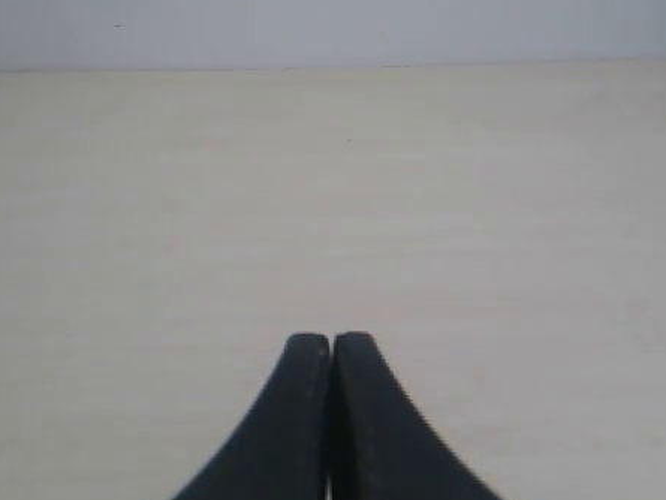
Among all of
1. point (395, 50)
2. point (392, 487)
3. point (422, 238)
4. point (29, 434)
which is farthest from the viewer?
point (395, 50)

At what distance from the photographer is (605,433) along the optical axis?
1.123 ft

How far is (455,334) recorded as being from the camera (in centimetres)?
38.8

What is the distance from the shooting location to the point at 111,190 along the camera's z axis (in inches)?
19.05

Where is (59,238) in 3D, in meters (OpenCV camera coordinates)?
(-0.163, -0.007, 0.441)

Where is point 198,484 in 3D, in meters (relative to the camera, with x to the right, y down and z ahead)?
(-0.014, 0.024, 0.078)

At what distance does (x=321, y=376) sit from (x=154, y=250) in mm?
350

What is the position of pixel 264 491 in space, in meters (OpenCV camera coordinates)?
(-0.007, 0.024, 0.076)

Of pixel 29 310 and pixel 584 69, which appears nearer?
pixel 29 310

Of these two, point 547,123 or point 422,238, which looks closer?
point 422,238

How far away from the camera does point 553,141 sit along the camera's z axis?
556 millimetres

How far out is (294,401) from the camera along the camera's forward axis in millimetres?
94

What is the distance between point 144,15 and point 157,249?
27.8 cm

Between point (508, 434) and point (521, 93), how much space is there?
1.208 feet

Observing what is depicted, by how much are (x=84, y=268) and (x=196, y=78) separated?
26.2 centimetres

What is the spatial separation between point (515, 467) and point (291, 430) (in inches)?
10.27

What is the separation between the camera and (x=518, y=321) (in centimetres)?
39.8

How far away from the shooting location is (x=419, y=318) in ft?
1.300

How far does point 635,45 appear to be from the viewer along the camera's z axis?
0.678m

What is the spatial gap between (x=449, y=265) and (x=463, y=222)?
0.155 feet

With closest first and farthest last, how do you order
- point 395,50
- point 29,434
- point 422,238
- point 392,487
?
1. point 392,487
2. point 29,434
3. point 422,238
4. point 395,50

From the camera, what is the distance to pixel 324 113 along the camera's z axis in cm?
58.3

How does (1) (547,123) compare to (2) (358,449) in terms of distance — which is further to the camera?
(1) (547,123)
